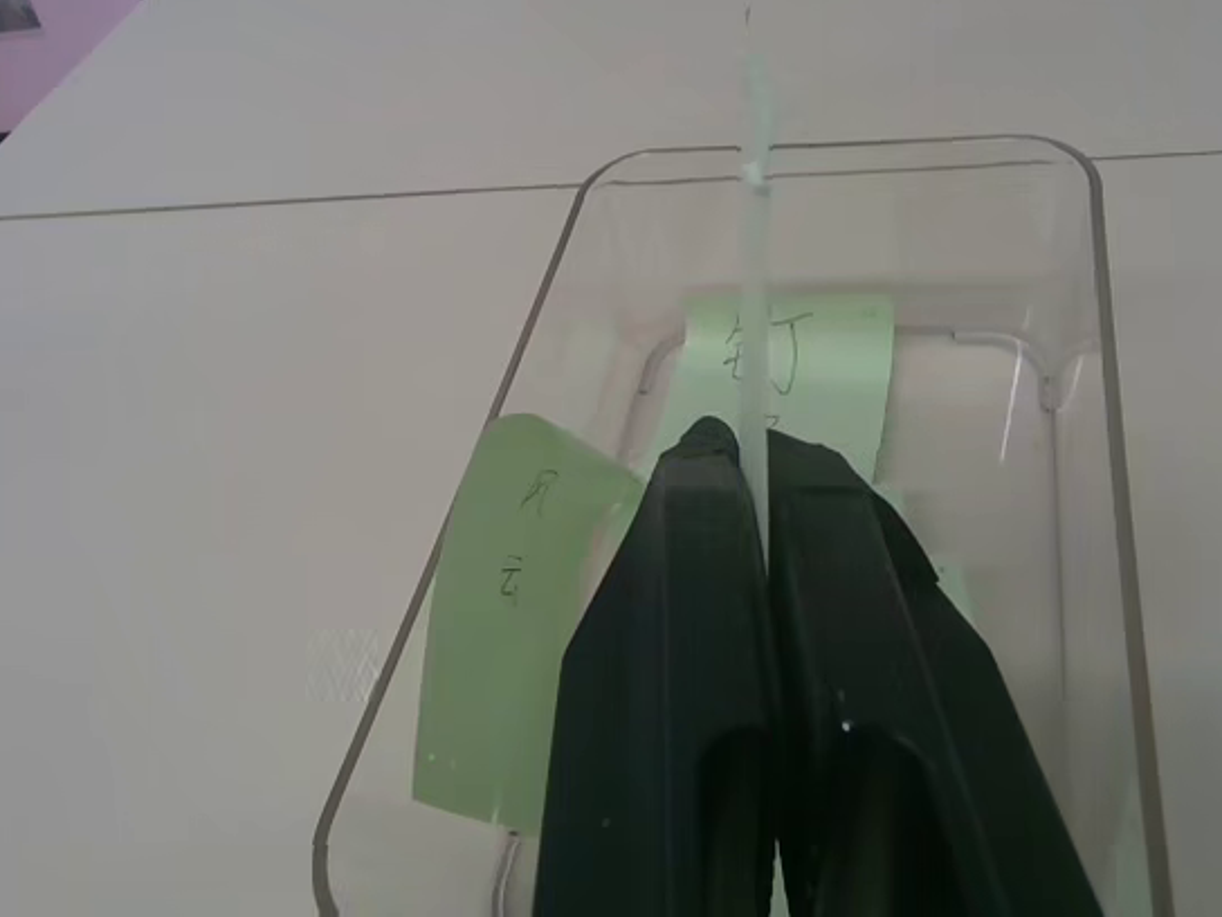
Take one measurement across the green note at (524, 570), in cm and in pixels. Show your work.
True size ≈ 6.5 cm
Edges: (452, 809), (566, 435)
Apparent size = √((566 - 452)² + (809 - 435)²) = 391 px
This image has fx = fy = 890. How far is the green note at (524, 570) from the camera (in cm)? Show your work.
Distance = focal length · true size / apparent size = 890 · 6.5 / 391 = 14.8 cm
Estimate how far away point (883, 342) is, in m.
0.214
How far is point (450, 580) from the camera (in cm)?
14.2
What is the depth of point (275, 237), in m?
0.307
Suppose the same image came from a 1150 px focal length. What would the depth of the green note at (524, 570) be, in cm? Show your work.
Distance = focal length · true size / apparent size = 1150 · 6.5 / 391 = 19.1 cm
